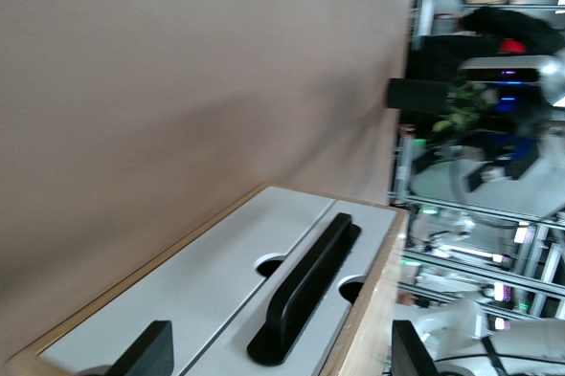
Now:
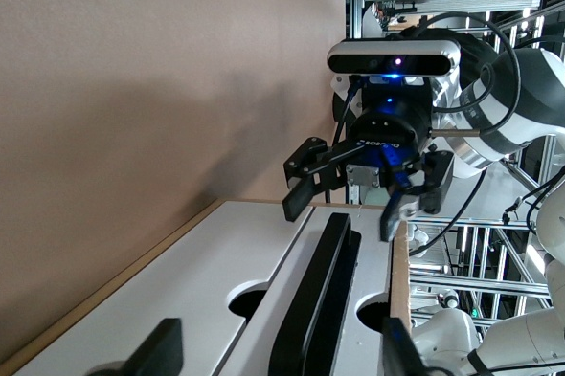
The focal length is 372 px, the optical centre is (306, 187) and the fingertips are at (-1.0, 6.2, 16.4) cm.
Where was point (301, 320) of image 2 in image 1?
[292, 285]
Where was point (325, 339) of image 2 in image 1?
[309, 299]
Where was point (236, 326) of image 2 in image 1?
[257, 282]
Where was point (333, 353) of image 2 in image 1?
[313, 309]
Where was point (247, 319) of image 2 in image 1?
[266, 278]
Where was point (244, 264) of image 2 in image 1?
[272, 240]
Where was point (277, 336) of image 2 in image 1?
[275, 293]
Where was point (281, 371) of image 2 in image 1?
[273, 313]
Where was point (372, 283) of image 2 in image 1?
[357, 268]
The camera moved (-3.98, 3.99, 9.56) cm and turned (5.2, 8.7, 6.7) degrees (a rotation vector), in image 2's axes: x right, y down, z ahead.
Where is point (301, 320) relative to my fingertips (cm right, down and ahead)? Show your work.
Match in image 1: (292, 285)
Lens distortion: small
Corrected for the turn = (292, 285) rotated by (-5.2, -8.7, -6.7) degrees = (248, 328)
Shift in x = 248 − 301 = -53 px
Pixels from centre = 248 − 306 = -58 px
Depth = (focal length × move right − pixels from centre × move ahead) ÷ shift = (372 × (-3.98) − (-58) × 9.56) ÷ (-53) = (-1480.56 − (-554.48)) ÷ (-53) = -926.08 ÷ (-53) = 17.5 cm
Right of the camera = (x − centre x) × depth ÷ focal length = (301 − 306) × 17.5 ÷ 372 = -0.2 cm
Down from the camera = (y − centre y) × depth ÷ focal length = (320 − 187) × 17.5 ÷ 372 = 6.3 cm
Offset = (right, down, depth) − fingertips = (-0.2, 6.3, 17.5) − (-1.0, 6.2, 16.4) = (0.8, 0.1, 1.1) cm
Would the fingertips close on that exact spot? maybe
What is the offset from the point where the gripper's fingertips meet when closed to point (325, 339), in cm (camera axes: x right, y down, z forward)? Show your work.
Match in image 1: (309, 299)
Lens distortion: small
Corrected for the turn = (309, 299) rotated by (-5.2, -8.7, -6.7) degrees = (267, 340)
Shift in x = 267 − 325 = -58 px
Pixels from centre = 267 − 306 = -39 px
Depth = (focal length × move right − pixels from centre × move ahead) ÷ shift = (372 × (-3.98) − (-39) × 9.56) ÷ (-58) = (-1480.56 − (-372.84)) ÷ (-58) = -1107.72 ÷ (-58) = 19.1 cm
Right of the camera = (x − centre x) × depth ÷ focal length = (325 − 306) × 19.1 ÷ 372 = 1.0 cm
Down from the camera = (y − centre y) × depth ÷ focal length = (339 − 187) × 19.1 ÷ 372 = 7.8 cm
Offset = (right, down, depth) − fingertips = (1.0, 7.8, 19.1) − (-1.0, 6.2, 16.4) = (2.0, 1.6, 2.7) cm
Would the fingertips close on that exact spot? no
